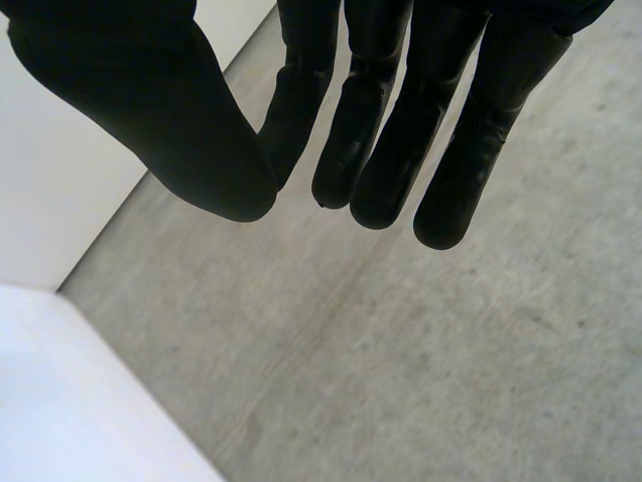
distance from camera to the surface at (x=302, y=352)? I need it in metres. 0.756 m
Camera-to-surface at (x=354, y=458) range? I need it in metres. 0.680 m
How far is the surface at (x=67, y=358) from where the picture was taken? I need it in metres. 0.739 m
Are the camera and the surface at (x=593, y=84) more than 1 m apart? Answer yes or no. no
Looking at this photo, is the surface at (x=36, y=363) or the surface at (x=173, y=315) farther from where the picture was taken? the surface at (x=173, y=315)
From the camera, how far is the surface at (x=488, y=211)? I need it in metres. 0.726 m
